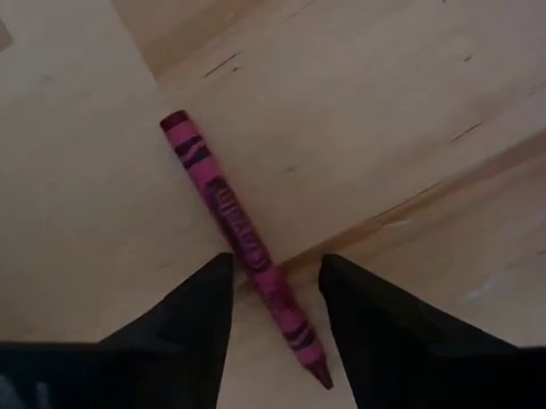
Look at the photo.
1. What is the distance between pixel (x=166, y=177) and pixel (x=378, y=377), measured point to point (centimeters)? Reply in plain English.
Straight-line distance, pixel (x=166, y=177) to pixel (x=378, y=377): 6.7 cm.
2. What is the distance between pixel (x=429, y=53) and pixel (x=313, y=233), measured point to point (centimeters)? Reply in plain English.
Straight-line distance, pixel (x=429, y=53) to pixel (x=313, y=233): 5.2 cm.
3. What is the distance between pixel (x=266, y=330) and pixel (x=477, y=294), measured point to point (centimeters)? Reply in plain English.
Straight-line distance, pixel (x=266, y=330) to pixel (x=477, y=294): 5.8 cm.
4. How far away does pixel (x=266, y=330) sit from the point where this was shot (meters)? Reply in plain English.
The range from the camera to pixel (x=266, y=330) is 0.104 m.
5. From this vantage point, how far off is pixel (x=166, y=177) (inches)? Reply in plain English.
Pixel (x=166, y=177) sits 3.7 in from the camera.
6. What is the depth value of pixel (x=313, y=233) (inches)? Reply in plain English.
Along the camera's viewing axis, pixel (x=313, y=233) is 3.9 in out.
